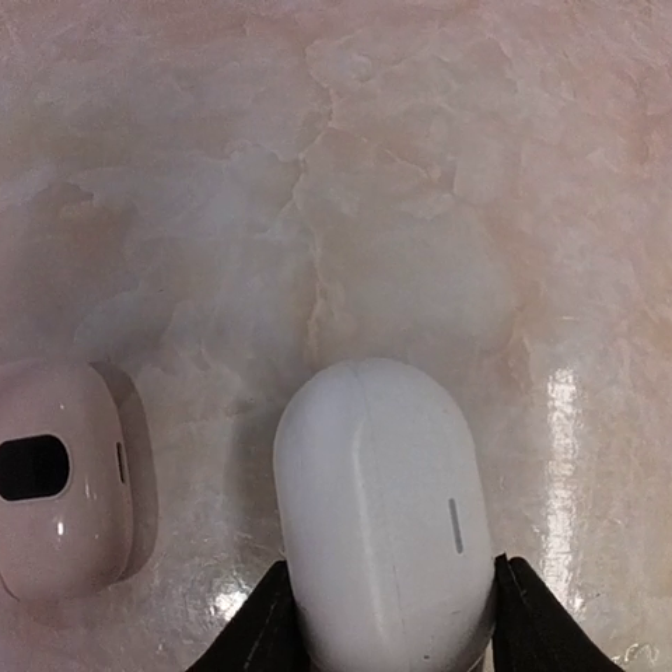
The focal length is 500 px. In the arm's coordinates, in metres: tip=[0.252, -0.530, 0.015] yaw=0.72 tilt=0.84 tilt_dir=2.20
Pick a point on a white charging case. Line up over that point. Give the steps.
White charging case: pixel (382, 511)
Spot straight below the gripper: (398, 581)
Error right in the image ≈ -0.004 m
Error up in the image ≈ 0.015 m
Image right, in the arm's axes = (cos(yaw), sin(yaw)) = (cos(0.72), sin(0.72)) = (0.752, 0.659)
Image up, in the arm's axes = (-sin(yaw), cos(yaw)) = (-0.659, 0.752)
Move = error right * image right + error up * image up = -0.004 * (0.752, 0.659) + 0.015 * (-0.659, 0.752) = (-0.013, 0.009) m
New position = tip + move = (0.252, -0.530) + (-0.013, 0.009) = (0.239, -0.521) m
Distance to move = sqrt((-0.013)^2 + 0.009^2) = 0.016 m
Already lined up (within 0.02 m)? 0.016 < 0.02, so yes
